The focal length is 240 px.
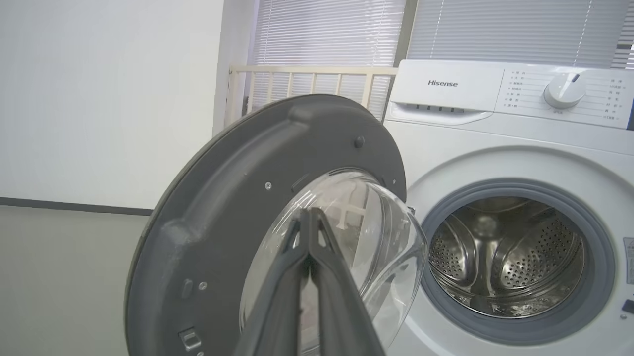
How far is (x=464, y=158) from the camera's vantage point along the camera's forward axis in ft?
1.578

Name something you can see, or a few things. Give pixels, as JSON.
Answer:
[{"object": "white wall", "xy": [99, 99]}, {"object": "cream railing", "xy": [307, 70]}]

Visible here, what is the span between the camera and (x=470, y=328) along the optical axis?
1.580ft
